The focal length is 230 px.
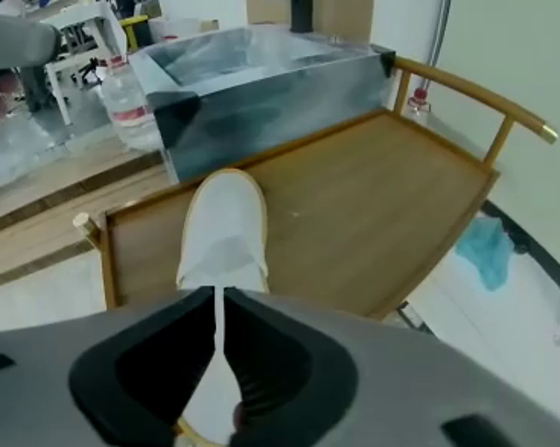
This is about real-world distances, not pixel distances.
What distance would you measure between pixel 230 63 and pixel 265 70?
0.47 metres

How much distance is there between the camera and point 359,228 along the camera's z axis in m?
0.33

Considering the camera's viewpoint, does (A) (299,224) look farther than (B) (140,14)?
No

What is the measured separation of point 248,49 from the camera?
614mm

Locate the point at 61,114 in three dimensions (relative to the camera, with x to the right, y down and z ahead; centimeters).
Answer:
(-178.3, -84.4, 118.4)

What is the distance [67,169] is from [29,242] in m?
0.49

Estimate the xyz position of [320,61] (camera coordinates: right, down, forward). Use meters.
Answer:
(0.083, -0.269, 0.336)

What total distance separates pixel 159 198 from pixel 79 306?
3.175 feet

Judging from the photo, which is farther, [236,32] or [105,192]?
[105,192]

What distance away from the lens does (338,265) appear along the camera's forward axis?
295 mm

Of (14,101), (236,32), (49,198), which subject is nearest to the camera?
(236,32)

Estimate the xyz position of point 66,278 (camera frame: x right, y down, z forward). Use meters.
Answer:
(-1.029, 0.343, 0.841)

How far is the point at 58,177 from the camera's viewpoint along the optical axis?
0.91 metres

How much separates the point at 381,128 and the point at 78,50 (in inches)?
101.58

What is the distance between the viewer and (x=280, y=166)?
39.3 cm

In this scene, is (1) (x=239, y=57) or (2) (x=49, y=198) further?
(2) (x=49, y=198)

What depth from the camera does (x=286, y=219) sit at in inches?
12.98

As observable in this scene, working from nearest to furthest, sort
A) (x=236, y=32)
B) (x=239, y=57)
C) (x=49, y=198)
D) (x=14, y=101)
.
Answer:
(x=236, y=32) < (x=239, y=57) < (x=49, y=198) < (x=14, y=101)

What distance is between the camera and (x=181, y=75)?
1.838ft

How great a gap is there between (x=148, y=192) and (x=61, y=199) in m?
0.54

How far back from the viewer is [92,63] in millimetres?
1651

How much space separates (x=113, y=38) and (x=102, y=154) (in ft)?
2.60

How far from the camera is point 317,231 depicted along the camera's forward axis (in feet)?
1.06
